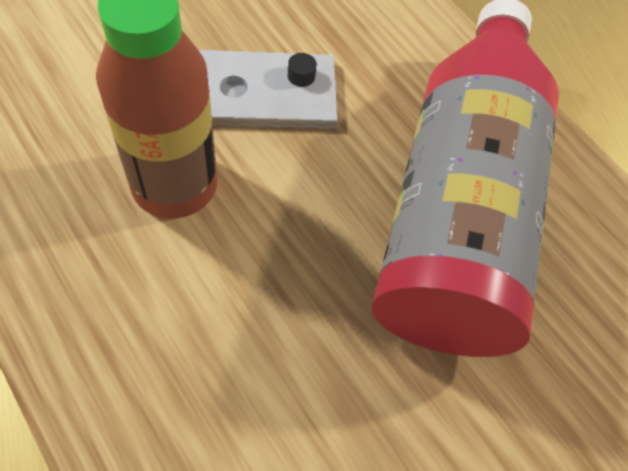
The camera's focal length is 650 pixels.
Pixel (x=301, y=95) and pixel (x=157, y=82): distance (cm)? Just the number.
13.3
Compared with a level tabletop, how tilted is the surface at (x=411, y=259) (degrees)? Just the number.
46
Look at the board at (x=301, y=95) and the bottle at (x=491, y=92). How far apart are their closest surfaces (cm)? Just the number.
4.8
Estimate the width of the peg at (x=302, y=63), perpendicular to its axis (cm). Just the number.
1.7
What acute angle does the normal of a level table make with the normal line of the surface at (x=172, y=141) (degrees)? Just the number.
90
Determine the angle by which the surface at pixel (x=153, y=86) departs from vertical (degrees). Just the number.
23
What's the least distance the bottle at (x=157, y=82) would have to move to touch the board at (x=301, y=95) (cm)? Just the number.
1.5
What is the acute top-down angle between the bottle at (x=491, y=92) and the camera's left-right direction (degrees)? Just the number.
75
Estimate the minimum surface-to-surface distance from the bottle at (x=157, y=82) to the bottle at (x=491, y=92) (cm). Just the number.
9.5
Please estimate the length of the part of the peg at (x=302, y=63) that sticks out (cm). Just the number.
1.1
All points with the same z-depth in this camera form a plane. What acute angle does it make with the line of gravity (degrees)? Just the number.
62
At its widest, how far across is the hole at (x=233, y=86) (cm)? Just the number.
1.6
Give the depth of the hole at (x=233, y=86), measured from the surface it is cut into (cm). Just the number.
0.6
